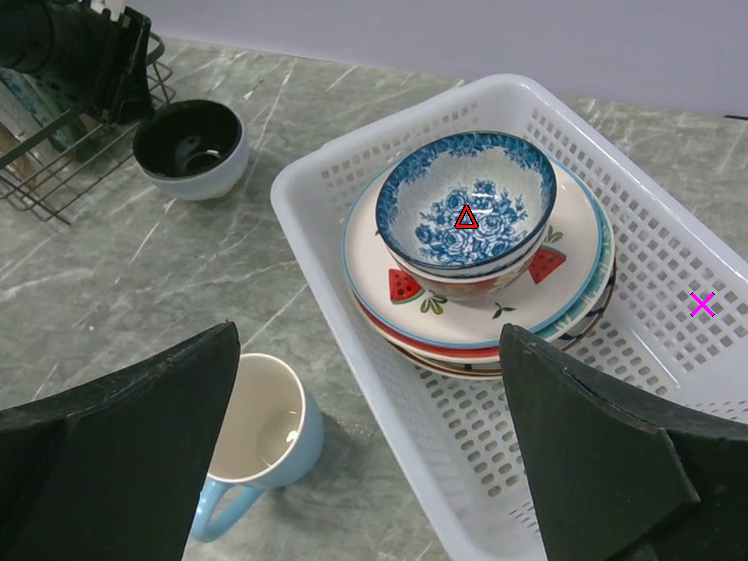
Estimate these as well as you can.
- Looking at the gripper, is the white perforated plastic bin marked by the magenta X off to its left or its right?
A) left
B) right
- B
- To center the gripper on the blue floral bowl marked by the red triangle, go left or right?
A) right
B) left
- A
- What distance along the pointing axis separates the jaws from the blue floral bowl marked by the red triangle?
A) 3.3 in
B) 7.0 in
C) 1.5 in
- B
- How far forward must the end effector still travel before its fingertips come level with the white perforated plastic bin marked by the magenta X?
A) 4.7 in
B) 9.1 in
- A
